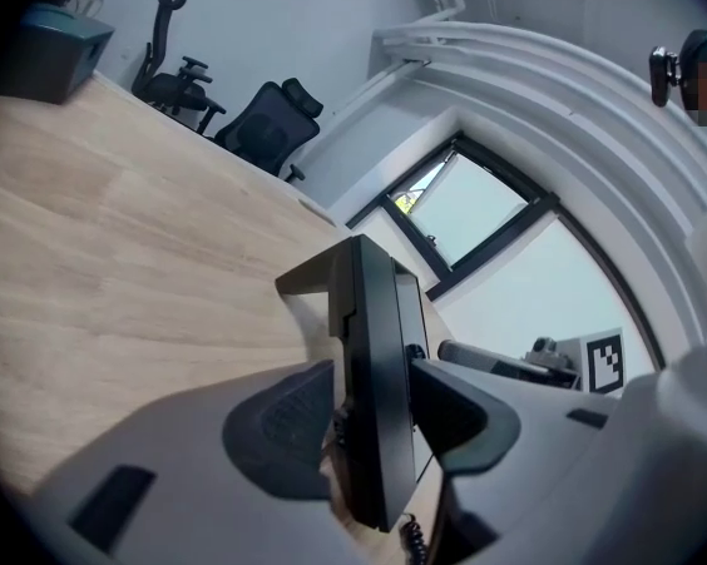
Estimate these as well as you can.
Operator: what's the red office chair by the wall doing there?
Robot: no red chair, they're black
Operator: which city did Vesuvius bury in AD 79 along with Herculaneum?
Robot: Pompeii was buried by the eruption too.
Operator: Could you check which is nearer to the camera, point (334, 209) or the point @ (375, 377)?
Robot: point @ (375, 377)
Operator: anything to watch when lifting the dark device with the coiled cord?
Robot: grip firmly, don't snag the cord
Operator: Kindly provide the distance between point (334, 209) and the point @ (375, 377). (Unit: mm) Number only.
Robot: 1407
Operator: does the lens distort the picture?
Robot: yes, strong fisheye curving, dark corners
